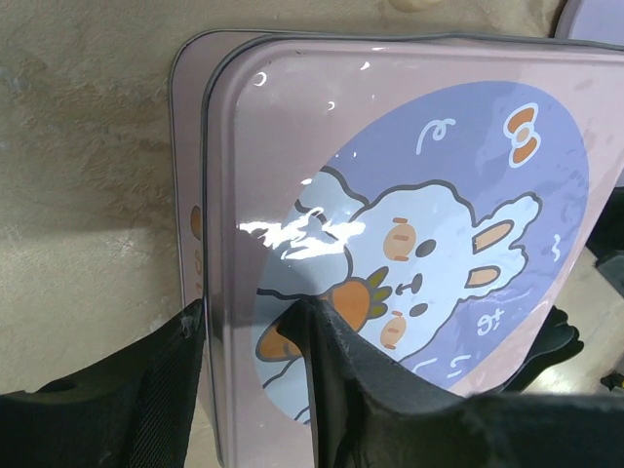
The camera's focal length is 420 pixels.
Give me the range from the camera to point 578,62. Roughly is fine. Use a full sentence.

Seen from the camera, point 578,62 lies at a depth of 15 cm.

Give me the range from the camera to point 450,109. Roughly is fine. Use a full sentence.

Seen from the camera, point 450,109 lies at a depth of 14 cm.

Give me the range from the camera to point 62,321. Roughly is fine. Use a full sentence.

Seen from the camera, point 62,321 lies at a depth of 16 cm.

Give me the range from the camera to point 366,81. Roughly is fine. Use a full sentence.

Seen from the camera, point 366,81 lies at a depth of 12 cm.

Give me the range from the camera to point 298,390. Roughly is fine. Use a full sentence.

Seen from the camera, point 298,390 lies at a depth of 17 cm.

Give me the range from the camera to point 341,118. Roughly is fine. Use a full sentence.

Seen from the camera, point 341,118 lies at a depth of 12 cm.

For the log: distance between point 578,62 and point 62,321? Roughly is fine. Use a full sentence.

A string stretched from point 578,62 to point 62,321 would measure 22 cm.

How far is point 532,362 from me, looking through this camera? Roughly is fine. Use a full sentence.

The depth of point 532,362 is 38 cm.

